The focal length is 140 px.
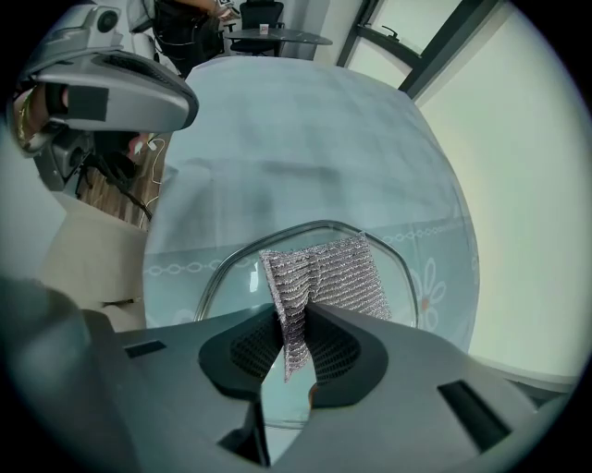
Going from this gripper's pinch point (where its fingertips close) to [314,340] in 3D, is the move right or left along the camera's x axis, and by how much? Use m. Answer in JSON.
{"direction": "right", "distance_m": 0.021}

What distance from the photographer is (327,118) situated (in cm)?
19.5

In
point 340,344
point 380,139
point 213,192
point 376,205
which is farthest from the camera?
point 380,139

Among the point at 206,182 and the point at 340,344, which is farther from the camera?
the point at 206,182

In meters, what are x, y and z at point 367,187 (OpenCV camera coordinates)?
(0.106, -0.069, 0.182)

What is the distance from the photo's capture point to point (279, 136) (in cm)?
17.3

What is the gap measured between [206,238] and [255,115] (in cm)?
19.6

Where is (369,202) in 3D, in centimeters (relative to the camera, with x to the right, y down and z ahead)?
(10.5, -4.6, 17.8)

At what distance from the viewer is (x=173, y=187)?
13.7cm

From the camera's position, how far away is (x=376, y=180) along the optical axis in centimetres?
18.8

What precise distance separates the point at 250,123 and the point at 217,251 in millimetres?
187

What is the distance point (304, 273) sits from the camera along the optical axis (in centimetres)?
10.9

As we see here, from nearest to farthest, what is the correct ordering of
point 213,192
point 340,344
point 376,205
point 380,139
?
point 340,344, point 213,192, point 376,205, point 380,139

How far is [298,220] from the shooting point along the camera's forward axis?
0.514 feet

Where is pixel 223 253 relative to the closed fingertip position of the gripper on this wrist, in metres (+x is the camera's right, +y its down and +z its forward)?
(-0.068, -0.034, 0.031)

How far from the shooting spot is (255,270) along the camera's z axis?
5.54 inches

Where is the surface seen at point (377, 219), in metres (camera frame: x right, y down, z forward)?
(0.116, -0.023, 0.177)

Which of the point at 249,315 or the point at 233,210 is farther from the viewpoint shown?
the point at 233,210

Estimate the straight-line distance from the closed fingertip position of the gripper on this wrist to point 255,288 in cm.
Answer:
4.5

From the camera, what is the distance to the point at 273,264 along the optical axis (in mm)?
100

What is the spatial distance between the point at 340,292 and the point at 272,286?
63mm

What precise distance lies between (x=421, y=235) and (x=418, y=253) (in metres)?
0.034

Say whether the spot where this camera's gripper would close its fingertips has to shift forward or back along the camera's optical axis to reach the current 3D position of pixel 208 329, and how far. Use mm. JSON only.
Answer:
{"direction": "back", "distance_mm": 49}

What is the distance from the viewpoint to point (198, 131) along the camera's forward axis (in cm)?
15.3

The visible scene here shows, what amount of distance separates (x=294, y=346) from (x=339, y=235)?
124mm

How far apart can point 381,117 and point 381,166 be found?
167mm

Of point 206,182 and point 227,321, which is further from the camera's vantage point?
point 206,182
